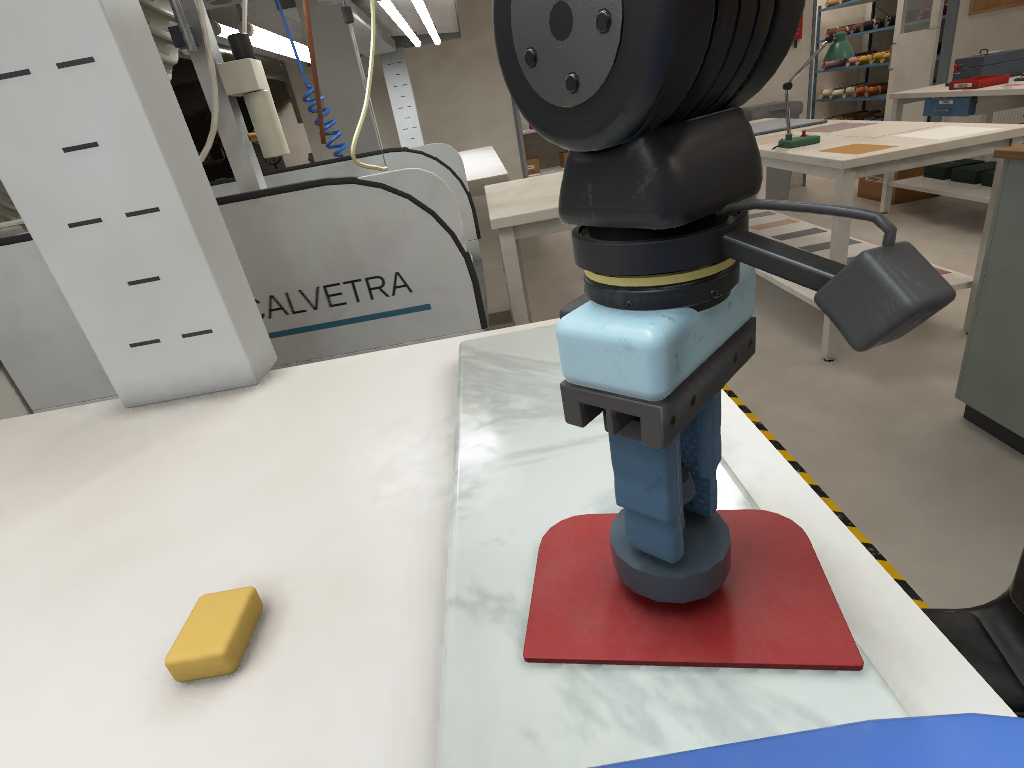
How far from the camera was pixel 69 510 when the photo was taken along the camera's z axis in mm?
559

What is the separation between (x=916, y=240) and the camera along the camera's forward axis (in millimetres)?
3833

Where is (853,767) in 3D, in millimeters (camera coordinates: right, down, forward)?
(55, 62, 91)

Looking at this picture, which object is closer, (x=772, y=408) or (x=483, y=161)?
(x=772, y=408)

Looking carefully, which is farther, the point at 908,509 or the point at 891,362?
the point at 891,362

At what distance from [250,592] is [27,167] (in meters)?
0.59

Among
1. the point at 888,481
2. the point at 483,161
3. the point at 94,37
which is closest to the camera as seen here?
the point at 94,37

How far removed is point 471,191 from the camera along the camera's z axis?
2.64m

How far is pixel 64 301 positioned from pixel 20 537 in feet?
2.26

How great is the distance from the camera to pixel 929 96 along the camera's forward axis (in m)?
3.83

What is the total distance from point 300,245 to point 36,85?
17.34 inches

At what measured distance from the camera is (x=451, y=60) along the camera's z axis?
17.110ft

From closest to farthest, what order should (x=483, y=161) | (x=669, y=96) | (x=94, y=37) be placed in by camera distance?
(x=669, y=96), (x=94, y=37), (x=483, y=161)

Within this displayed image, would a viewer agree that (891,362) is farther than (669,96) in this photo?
Yes

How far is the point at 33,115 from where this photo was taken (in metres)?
0.61

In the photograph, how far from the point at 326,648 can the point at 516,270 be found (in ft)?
5.36

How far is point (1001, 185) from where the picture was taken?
1.70m

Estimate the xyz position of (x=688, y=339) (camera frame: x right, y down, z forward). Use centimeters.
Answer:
(6.8, -1.7, 21.5)

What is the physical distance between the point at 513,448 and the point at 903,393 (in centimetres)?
236.6

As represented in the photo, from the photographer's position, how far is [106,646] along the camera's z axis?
1.272 ft

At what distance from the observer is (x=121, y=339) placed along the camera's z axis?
2.396ft

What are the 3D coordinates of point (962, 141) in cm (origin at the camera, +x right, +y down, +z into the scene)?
(173.0, -93.1, 215.5)

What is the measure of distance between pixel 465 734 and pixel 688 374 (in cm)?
19.5
